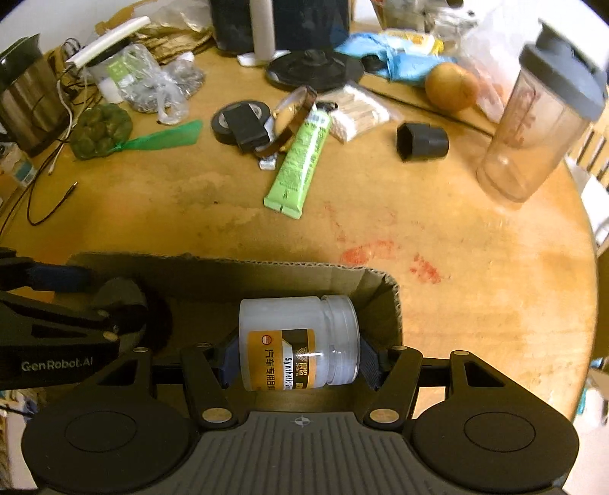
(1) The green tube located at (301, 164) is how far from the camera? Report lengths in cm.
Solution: The camera is 24.2 cm from the green tube located at (301, 164).
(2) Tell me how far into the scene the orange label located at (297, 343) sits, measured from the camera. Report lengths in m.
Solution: Roughly 0.114 m.
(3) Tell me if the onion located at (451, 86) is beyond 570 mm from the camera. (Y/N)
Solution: N.
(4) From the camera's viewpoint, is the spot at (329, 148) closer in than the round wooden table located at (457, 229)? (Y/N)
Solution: N.
